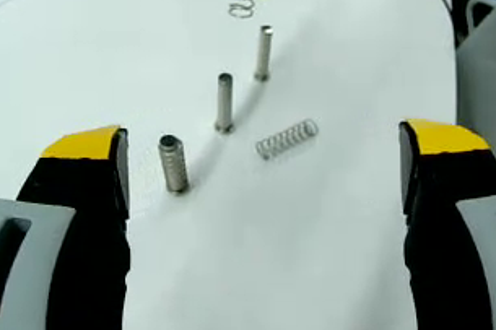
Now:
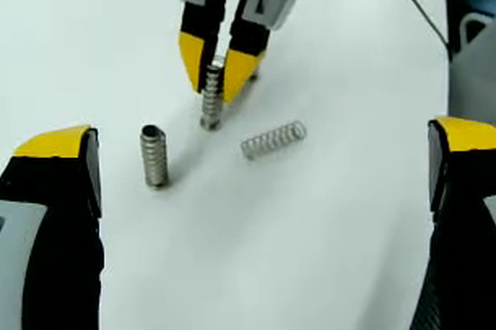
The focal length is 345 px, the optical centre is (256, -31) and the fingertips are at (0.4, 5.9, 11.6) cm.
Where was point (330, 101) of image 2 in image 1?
[341, 97]
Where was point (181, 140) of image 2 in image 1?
[197, 147]
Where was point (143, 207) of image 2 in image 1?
[164, 212]
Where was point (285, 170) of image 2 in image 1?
[298, 168]
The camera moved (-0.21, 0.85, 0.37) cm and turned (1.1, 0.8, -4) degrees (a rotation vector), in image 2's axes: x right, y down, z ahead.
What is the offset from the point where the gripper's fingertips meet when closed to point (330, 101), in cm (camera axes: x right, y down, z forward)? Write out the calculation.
In image 1: (341, 97)
Lens distortion: too large to triangulate
Estimated depth ~ 30.6 cm
Right of the camera ~ 7.0 cm
Down from the camera ~ 12.6 cm
From the fingertips = (right, down, depth) - fingertips = (7.0, 12.6, 30.6) - (0.4, 5.9, 11.6) = (6.6, 6.7, 19.0) cm
Would the fingertips close on that exact spot? no
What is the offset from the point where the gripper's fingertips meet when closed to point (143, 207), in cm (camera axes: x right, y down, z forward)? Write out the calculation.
In image 1: (164, 212)
Lens distortion: too large to triangulate
Estimated depth ~ 17.8 cm
Right of the camera ~ -7.4 cm
Down from the camera ~ 15.6 cm
From the fingertips = (right, down, depth) - fingertips = (-7.4, 15.6, 17.8) - (0.4, 5.9, 11.6) = (-7.8, 9.7, 6.2) cm
Would the fingertips close on that exact spot? no
